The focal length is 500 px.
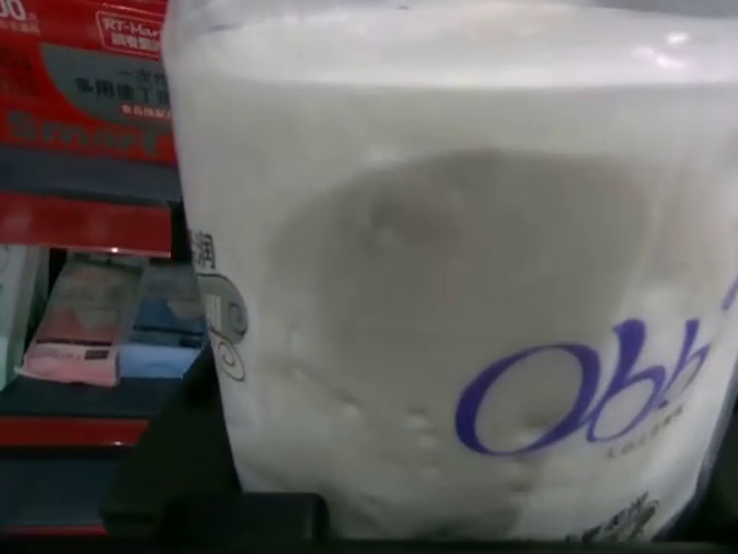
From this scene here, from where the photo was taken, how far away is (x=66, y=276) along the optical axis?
0.771 m

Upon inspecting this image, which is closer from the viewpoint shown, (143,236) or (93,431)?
(143,236)

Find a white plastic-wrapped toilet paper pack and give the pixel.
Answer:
[511, 263]

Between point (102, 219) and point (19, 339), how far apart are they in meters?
0.428

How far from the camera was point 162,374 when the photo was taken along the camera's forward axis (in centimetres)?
73.6

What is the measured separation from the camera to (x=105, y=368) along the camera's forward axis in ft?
2.335

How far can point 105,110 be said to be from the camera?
1.255ft

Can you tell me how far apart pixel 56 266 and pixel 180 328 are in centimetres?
20.5

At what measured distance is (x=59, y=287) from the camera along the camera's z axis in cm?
75.8

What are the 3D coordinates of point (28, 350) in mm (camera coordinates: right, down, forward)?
(-455, 98, 703)

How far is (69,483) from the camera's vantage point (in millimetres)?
1004

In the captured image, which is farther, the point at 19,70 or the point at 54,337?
the point at 54,337

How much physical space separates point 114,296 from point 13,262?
5.17 inches

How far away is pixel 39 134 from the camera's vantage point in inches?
15.62

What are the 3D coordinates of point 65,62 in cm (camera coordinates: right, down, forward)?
(-20.6, -14.6, 35.6)

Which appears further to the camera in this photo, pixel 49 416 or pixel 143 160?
pixel 49 416

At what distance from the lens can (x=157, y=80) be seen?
36.5 centimetres

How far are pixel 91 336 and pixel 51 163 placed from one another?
39.8 centimetres
